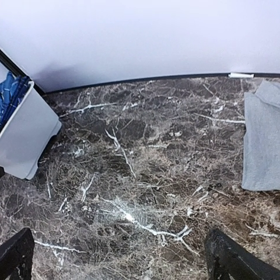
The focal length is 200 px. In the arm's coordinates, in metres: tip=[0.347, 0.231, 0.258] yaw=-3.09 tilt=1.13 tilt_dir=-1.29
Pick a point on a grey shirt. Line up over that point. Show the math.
Grey shirt: pixel (276, 143)
Where the gripper would land: (189, 253)
Error right in the picture: about 0.186 m
Error up in the picture: about 0.139 m
Picture right, in the arm's axes = (cos(yaw), sin(yaw)) = (cos(-3.09), sin(-3.09)) = (-0.999, -0.052)
Picture up, in the arm's axes = (-sin(yaw), cos(yaw)) = (0.052, -0.999)
Move = error right * picture right + error up * picture up = 0.186 * (-0.999, -0.052) + 0.139 * (0.052, -0.999) = (-0.179, -0.149) m
Goal = tip + move = (0.347, 0.231) + (-0.179, -0.149) = (0.168, 0.082) m
Length of the move = sqrt((-0.179)^2 + (-0.149)^2) = 0.233 m
Already lined up (within 0.02 m)? 0.233 >= 0.02, so no
